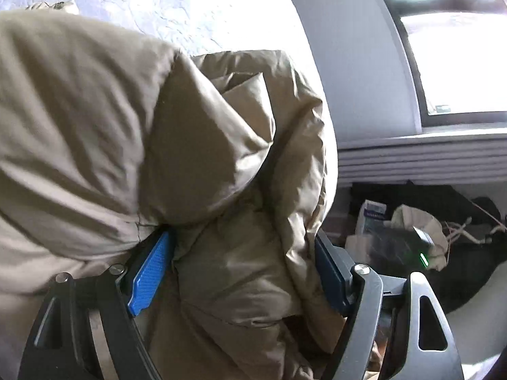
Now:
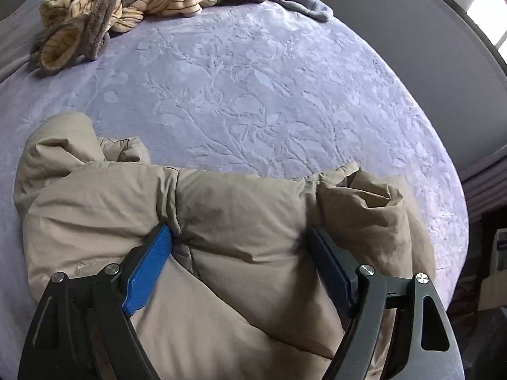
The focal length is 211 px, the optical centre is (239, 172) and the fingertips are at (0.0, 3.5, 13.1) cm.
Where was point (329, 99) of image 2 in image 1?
[242, 33]
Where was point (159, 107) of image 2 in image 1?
out of view
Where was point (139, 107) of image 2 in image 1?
out of view
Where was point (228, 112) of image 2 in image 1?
[160, 15]
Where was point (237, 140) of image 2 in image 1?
[161, 36]
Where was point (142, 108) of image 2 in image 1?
out of view
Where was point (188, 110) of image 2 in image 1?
[129, 5]
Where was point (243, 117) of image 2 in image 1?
[170, 22]
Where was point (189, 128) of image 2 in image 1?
[126, 18]
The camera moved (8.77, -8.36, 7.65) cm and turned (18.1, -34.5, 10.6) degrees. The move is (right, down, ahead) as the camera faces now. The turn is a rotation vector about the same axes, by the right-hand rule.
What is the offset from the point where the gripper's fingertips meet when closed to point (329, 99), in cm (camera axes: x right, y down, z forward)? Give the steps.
Same point in image 1: (242, 33)
Lens distortion: too large to triangulate
Depth ≈ 29.0 cm
Right of the camera ≈ 13.8 cm
Down from the camera ≈ -11.2 cm
Offset = (right, down, depth) - fingertips = (13.8, -11.2, 29.0) - (0.0, 3.5, 13.1) = (13.8, -14.7, 15.9) cm
Between the fingers? no
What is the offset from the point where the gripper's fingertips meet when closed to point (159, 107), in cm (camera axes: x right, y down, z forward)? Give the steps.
Same point in image 1: out of view, so can't triangulate
Depth ≈ 22.6 cm
Right of the camera ≈ -9.4 cm
Down from the camera ≈ -7.6 cm
Offset = (right, down, depth) - fingertips = (-9.4, -7.6, 22.6) - (0.0, 3.5, 13.1) = (-9.4, -11.1, 9.5) cm
Between the fingers? no
